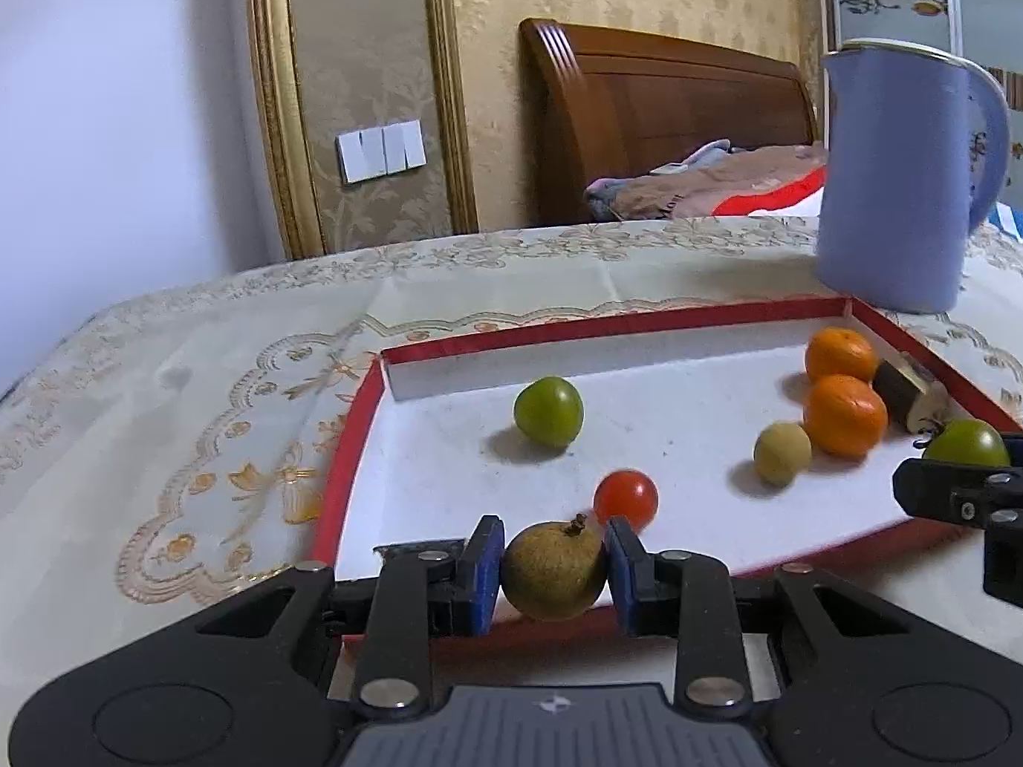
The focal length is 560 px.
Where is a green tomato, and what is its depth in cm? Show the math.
Pixel: (548, 411)
Edge pixels: (525, 439), (576, 388)
Apparent size = √((576 - 525)² + (439 - 388)²) = 72 px
Real size ≈ 3.5 cm
Depth = focal length · real size / apparent size = 560 · 3.5 / 72 = 27.2 cm
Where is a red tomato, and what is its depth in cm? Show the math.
Pixel: (626, 498)
Edge pixels: (595, 490), (658, 507)
Apparent size = √((658 - 595)² + (507 - 490)²) = 65 px
Real size ≈ 2.7 cm
Depth = focal length · real size / apparent size = 560 · 2.7 / 65 = 23.3 cm
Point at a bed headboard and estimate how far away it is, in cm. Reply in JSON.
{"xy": [663, 111], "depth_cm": 137.6}
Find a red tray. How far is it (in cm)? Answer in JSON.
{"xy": [351, 437], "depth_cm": 24.9}
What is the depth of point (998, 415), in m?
0.22
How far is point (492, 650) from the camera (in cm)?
17.1
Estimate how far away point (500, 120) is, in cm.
112.0
